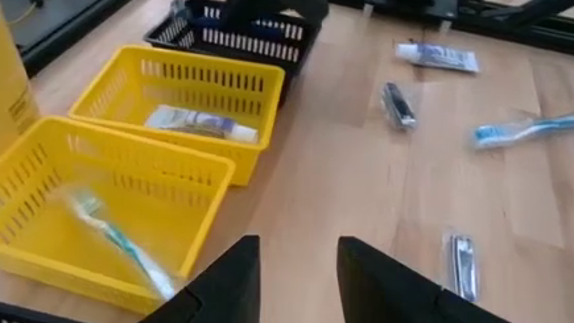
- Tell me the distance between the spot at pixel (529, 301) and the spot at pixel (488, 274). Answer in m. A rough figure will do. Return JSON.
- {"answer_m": 0.03}
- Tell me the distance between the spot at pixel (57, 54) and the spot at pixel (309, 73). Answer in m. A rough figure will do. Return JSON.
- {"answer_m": 0.28}
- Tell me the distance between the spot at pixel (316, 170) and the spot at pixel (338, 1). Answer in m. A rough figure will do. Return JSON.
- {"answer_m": 0.35}
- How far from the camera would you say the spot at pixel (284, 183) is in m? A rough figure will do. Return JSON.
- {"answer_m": 0.37}
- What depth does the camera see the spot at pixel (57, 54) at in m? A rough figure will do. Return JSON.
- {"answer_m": 0.46}
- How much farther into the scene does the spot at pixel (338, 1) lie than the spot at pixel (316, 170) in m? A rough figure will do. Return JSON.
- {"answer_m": 0.25}
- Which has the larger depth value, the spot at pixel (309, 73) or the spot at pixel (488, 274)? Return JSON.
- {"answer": "spot at pixel (309, 73)"}
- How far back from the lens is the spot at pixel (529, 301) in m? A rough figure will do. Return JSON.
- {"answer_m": 0.31}
